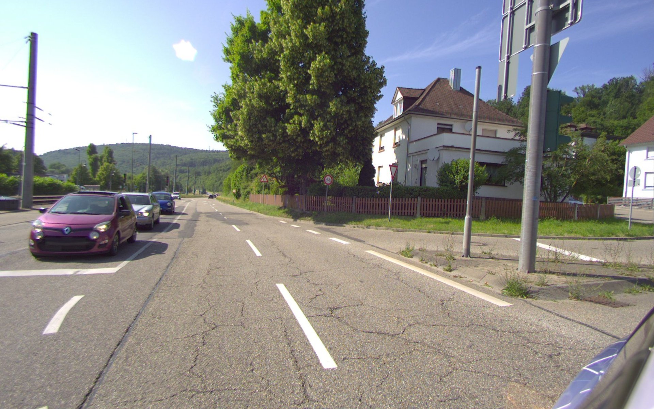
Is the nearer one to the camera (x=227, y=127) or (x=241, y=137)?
(x=241, y=137)

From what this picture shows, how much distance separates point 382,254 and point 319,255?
5.43ft

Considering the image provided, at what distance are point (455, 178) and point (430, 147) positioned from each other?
596 centimetres

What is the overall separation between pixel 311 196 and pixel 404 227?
7.35m

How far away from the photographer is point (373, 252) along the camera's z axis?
9.20 m

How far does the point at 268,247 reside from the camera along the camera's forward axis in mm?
9720

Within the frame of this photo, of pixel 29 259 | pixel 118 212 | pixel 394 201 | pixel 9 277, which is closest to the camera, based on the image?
pixel 9 277

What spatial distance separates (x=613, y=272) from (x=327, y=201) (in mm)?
15067

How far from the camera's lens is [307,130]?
18.9m

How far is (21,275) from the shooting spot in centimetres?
583

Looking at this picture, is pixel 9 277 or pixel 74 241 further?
pixel 74 241

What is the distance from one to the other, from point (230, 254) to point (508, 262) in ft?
21.3

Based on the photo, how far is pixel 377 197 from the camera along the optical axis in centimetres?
1903

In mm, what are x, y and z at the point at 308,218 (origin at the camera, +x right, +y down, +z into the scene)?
(-862, 1006, 19818)

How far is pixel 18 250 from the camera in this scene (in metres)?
8.15

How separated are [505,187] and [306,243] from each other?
17.7 m

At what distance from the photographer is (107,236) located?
7744mm

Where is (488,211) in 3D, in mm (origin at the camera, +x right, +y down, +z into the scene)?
(10002, 658, 20354)

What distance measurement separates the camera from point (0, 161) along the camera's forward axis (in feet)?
172

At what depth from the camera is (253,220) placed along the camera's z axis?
20.1m

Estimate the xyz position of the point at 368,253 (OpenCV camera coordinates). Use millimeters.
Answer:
(1201, 1334, 8903)

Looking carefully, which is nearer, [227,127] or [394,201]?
[394,201]

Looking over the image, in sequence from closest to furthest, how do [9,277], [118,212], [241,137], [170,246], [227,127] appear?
[9,277]
[118,212]
[170,246]
[241,137]
[227,127]
